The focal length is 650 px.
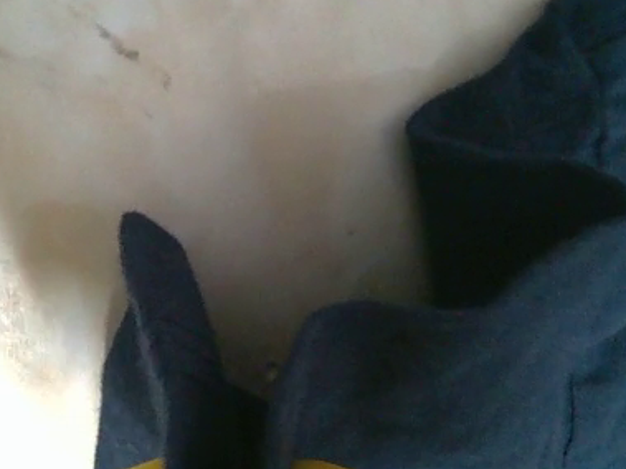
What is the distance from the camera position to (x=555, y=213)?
0.357 feet

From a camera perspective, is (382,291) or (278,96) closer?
(278,96)

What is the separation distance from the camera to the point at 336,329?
110 mm

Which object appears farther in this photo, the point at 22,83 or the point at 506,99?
the point at 506,99

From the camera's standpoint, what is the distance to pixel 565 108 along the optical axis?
10.6cm

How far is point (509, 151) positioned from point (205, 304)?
0.054 m

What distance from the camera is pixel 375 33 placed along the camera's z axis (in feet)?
0.313

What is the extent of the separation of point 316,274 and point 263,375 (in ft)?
0.074

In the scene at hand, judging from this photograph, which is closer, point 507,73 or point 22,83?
point 22,83

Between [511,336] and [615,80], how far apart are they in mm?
45

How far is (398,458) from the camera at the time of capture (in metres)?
0.122

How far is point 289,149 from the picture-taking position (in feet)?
0.326

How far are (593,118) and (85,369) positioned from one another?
0.299ft

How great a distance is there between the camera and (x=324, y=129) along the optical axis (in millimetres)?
100

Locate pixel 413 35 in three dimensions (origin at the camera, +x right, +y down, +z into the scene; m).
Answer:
(0.015, -0.029, 0.098)

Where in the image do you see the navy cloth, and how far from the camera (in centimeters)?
[615,395], 15.1 centimeters

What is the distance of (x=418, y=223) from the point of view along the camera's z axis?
11.6cm

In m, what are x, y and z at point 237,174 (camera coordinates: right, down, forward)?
(-0.012, -0.009, 0.098)
